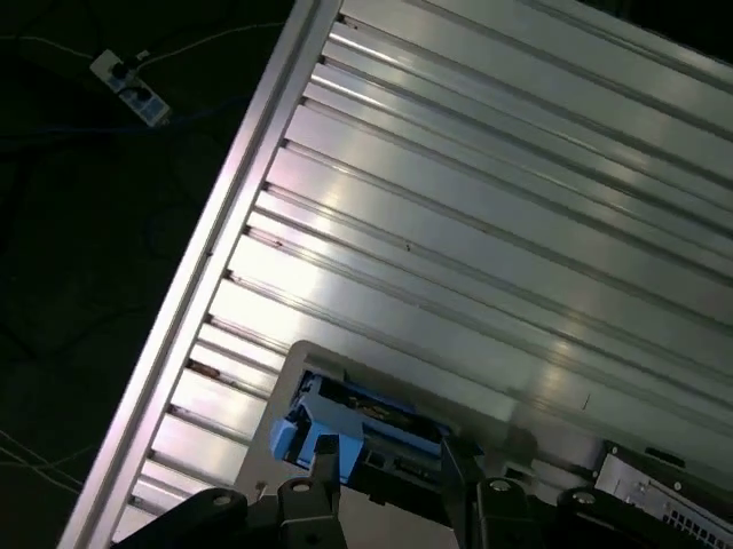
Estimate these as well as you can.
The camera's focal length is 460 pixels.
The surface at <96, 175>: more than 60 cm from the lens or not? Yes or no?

Yes.

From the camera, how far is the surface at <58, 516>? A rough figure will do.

117 cm or so.

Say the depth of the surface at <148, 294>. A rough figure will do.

Its depth is about 119 cm.

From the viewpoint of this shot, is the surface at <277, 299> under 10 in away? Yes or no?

No.

